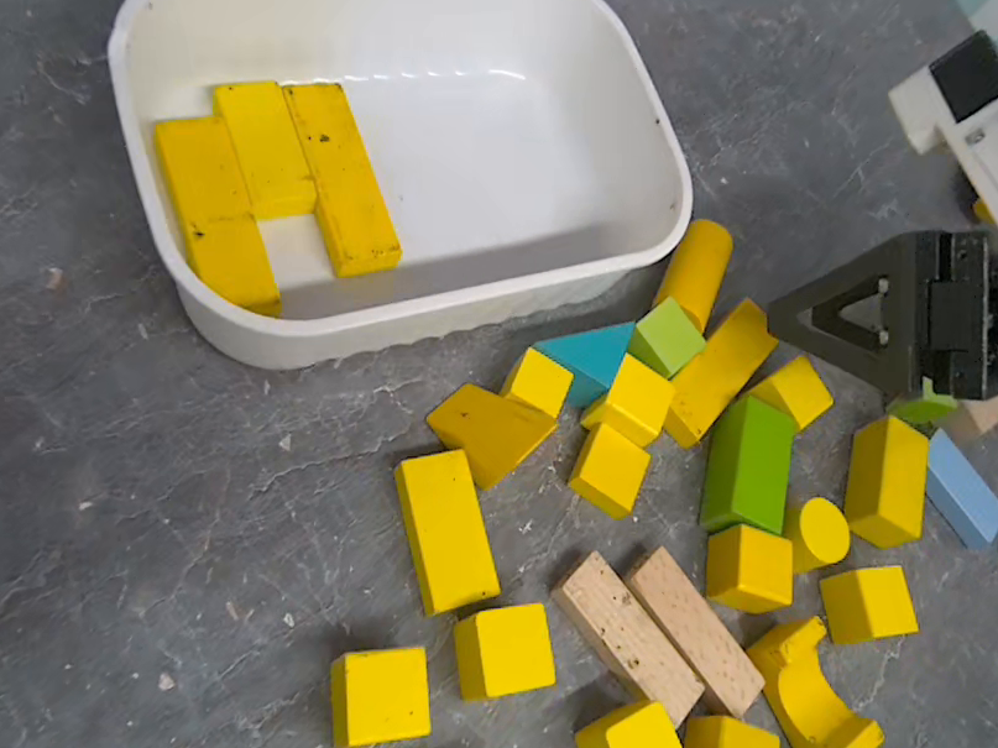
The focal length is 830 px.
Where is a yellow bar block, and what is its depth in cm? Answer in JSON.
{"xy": [351, 209], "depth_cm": 37.8}
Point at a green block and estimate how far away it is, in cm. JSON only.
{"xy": [747, 477], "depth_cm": 39.7}
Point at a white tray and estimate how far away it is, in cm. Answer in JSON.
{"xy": [482, 59], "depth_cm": 44.6}
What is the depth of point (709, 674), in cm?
36.7
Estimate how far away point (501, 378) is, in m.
0.398
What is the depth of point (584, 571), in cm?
36.2
